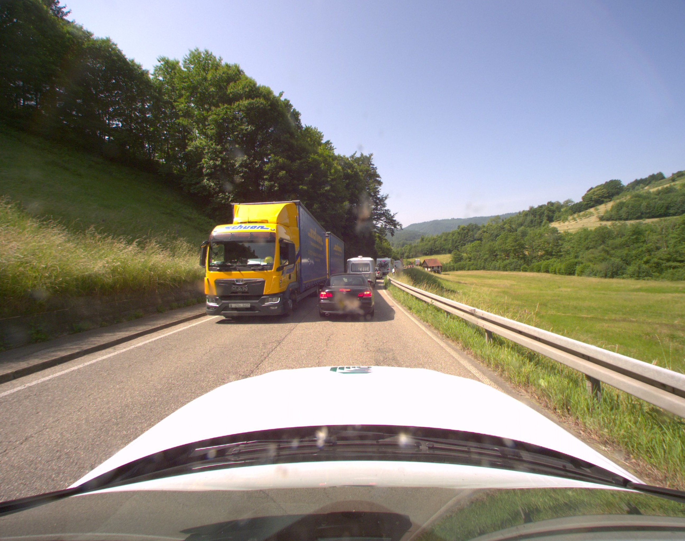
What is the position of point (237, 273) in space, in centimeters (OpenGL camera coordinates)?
(-329, -14, -768)

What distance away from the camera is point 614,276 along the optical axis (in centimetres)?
7322

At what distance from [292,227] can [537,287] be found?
7369cm

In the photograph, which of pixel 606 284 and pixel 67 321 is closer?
pixel 67 321

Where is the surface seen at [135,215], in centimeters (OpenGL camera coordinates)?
(-1740, 429, -2101)

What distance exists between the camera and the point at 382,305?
10.2 metres

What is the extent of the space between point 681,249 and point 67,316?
348ft

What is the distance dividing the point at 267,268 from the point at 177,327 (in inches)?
112

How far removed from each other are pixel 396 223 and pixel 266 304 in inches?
2583

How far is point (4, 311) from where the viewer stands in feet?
16.7

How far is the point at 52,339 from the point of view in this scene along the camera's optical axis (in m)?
5.69

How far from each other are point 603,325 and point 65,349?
3667 cm

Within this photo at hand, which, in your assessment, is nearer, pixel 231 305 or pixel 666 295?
pixel 231 305

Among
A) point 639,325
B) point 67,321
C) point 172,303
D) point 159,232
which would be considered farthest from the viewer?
point 639,325

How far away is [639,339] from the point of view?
21.2m

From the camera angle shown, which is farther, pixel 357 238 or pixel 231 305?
pixel 357 238

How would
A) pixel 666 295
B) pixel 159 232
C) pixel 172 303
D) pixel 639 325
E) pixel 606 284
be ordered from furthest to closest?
1. pixel 606 284
2. pixel 666 295
3. pixel 639 325
4. pixel 159 232
5. pixel 172 303

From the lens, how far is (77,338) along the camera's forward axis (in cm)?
578

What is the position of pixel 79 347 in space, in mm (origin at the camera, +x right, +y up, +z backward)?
(-5334, -1541, -5101)

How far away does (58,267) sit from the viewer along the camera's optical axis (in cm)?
629

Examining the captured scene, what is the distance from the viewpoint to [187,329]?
22.5 ft

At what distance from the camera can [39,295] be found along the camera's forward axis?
5671 mm

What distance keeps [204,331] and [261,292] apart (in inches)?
71.4
